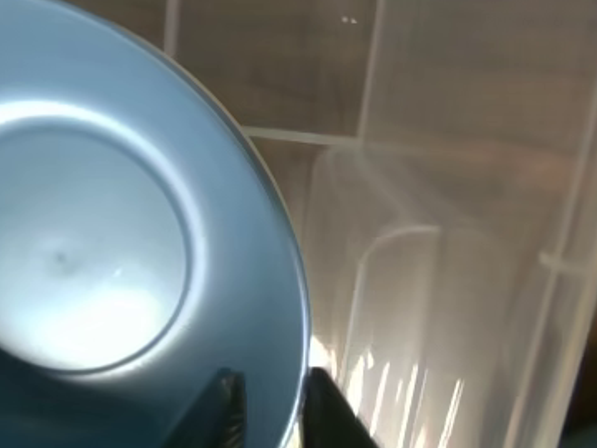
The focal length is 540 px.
(1) Length of the straight line joining the surface at column 508, row 370 and the surface at column 106, row 299?
A. 16.8 centimeters
B. 10.1 centimeters
C. 27.9 centimeters
D. 46.3 centimeters
Solution: A
(2) Estimate depth: the surface at column 100, row 9.
A. 13.5 centimeters
B. 19.0 centimeters
C. 26.7 centimeters
D. 9.6 centimeters
Solution: B
(3) Estimate the distance from the camera to the surface at column 284, row 25.
A. 19.4 centimeters
B. 28.7 centimeters
Solution: A
(4) How far does the camera sit from the surface at column 508, row 370?
A. 3.1 centimeters
B. 6.1 centimeters
C. 11.8 centimeters
D. 23.0 centimeters
Solution: D
(5) What's the depth to the surface at column 344, row 428?
A. 7.2 centimeters
B. 11.4 centimeters
Solution: A
(6) closest to cam between the surface at column 577, row 136 and the surface at column 106, row 299?
A. the surface at column 577, row 136
B. the surface at column 106, row 299
Solution: B
(7) Tell me the distance from the viewpoint to the surface at column 373, row 15.
A. 39.1 centimeters
B. 19.5 centimeters
Solution: B
